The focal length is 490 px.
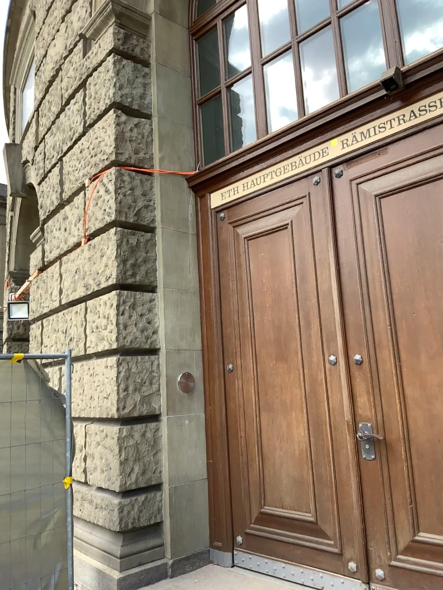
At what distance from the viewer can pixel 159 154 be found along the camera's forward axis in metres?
4.20

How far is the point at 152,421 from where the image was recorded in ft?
12.5

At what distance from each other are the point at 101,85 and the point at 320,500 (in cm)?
384

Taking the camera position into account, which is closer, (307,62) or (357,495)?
(357,495)

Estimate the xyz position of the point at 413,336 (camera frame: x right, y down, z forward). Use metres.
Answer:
(1.13, 0.26, 2.93)

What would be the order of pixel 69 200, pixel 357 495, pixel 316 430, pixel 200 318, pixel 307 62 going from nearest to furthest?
1. pixel 357 495
2. pixel 316 430
3. pixel 307 62
4. pixel 200 318
5. pixel 69 200

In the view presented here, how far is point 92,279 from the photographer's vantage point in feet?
13.6

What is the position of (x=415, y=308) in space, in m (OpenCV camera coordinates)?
(1.14, 0.09, 2.93)

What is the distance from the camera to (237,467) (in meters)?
3.77

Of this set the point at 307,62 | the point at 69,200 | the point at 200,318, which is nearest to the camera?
the point at 307,62

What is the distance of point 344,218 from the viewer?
10.9ft

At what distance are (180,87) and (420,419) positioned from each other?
343 centimetres

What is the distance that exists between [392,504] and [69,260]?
3.31m

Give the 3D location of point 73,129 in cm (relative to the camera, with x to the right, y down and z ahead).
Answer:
(-145, -161, 482)

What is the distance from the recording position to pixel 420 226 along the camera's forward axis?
293 centimetres

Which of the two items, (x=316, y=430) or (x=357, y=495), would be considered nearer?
(x=357, y=495)

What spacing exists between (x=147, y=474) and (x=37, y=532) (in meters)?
0.85

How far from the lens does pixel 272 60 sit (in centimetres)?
395

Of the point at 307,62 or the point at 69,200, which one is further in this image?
the point at 69,200

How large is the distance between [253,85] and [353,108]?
1.11 meters

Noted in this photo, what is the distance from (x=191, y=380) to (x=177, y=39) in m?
3.10

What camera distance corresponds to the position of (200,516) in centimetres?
384

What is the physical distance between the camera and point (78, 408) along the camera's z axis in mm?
4016
